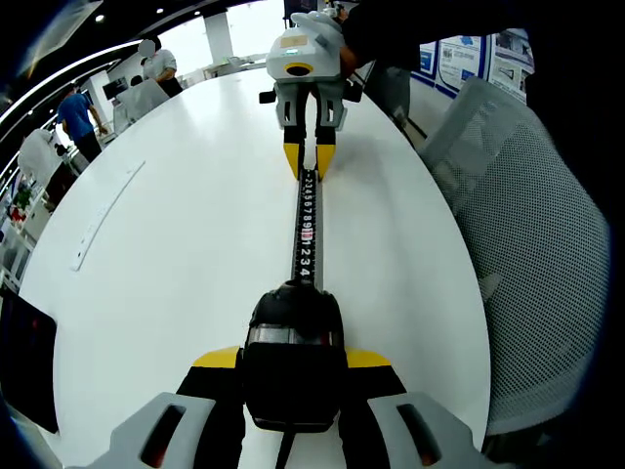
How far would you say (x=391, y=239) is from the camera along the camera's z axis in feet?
0.668

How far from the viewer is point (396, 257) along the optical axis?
19.2 cm

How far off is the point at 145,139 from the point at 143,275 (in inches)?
24.63

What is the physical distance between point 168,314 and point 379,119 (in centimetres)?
52.2

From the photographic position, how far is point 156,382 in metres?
0.132

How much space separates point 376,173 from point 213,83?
140.6cm

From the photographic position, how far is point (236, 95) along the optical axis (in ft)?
2.017

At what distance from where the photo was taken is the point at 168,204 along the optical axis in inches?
10.38

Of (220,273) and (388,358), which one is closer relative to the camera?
(388,358)

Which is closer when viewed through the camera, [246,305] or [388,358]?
[388,358]

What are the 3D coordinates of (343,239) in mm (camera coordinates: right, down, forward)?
(42, -9, 207)

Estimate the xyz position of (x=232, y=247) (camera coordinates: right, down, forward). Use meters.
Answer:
(-0.072, -0.001, 0.211)

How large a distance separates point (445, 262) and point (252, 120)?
0.474 m

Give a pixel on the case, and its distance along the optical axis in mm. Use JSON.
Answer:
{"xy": [293, 357], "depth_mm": 73}

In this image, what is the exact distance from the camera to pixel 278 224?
0.733 feet

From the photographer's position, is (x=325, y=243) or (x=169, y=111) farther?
(x=169, y=111)

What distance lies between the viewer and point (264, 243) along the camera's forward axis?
0.210 metres

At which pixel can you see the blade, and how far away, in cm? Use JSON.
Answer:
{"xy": [307, 230], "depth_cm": 21.1}

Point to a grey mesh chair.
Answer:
[532,254]

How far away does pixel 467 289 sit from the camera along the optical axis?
16.5 centimetres
